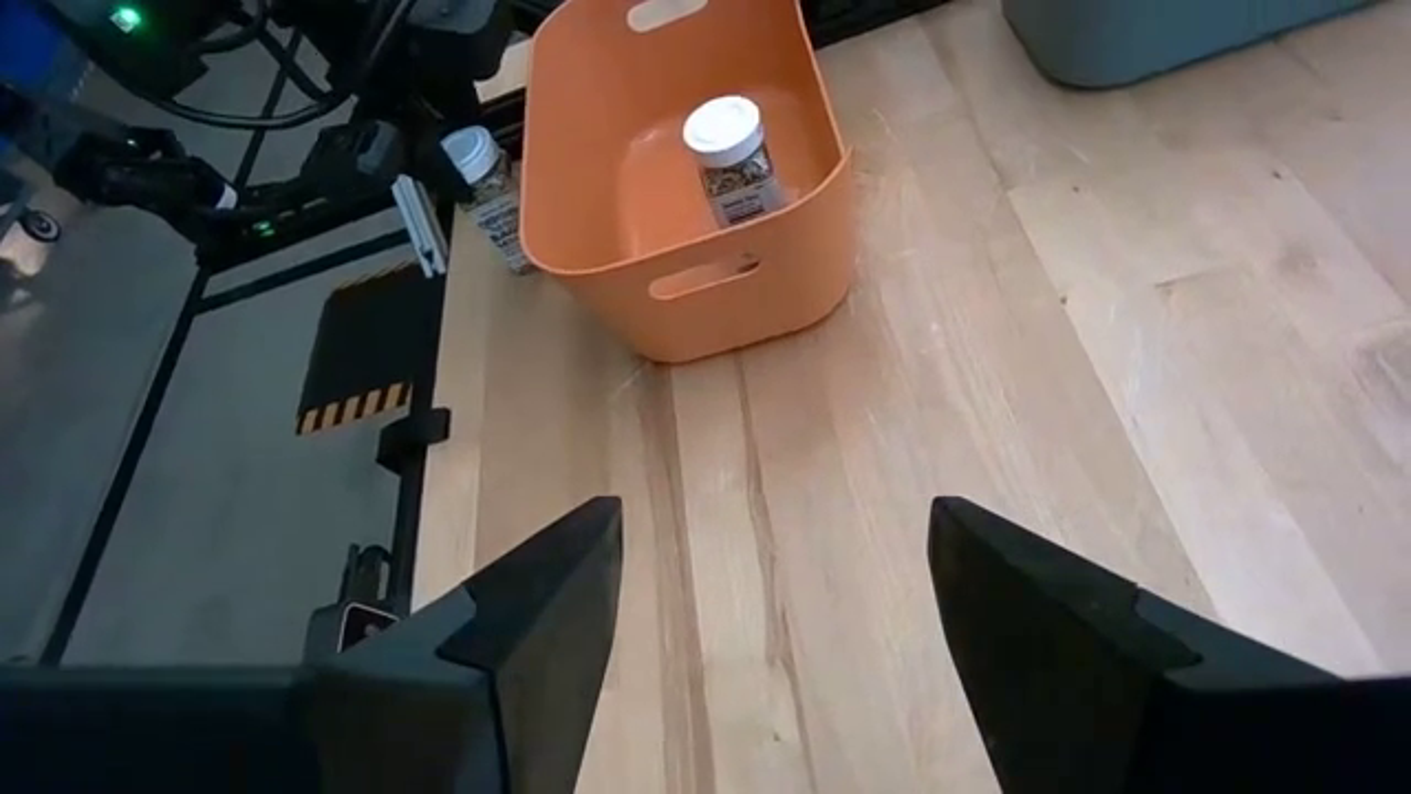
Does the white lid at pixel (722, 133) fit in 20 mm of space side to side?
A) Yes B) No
B

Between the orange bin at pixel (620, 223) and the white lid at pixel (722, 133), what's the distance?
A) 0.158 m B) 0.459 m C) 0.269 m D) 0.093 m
A

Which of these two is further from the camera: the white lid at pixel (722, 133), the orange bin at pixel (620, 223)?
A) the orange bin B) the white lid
A

